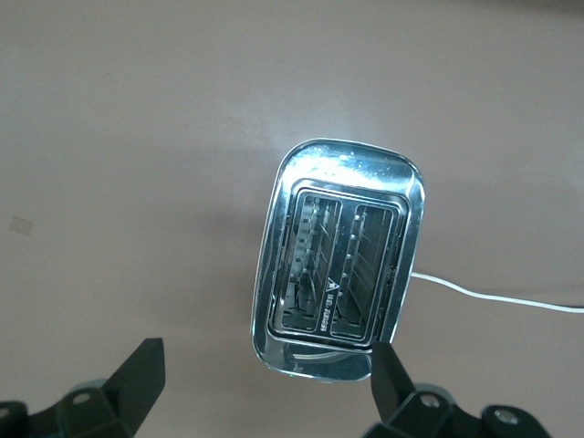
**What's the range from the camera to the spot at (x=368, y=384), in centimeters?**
About 57.0 cm

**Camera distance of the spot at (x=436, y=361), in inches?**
About 22.3 in

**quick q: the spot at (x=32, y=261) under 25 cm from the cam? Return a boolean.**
False

